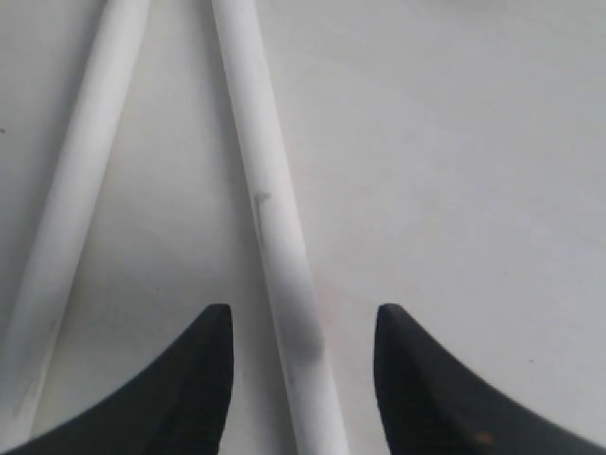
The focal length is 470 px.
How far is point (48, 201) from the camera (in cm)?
15.8
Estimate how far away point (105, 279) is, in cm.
15.3
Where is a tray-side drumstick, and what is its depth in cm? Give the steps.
Location: (276, 237)
Edge pixels: (256, 232), (299, 223)
Apparent size = sqrt((299 - 256)^2 + (232 - 223)^2) = 44 px
Physical size: about 1.4 cm
Distance = focal length * physical size / apparent size = 470 * 1.4 / 44 = 15.0 cm
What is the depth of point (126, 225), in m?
0.155
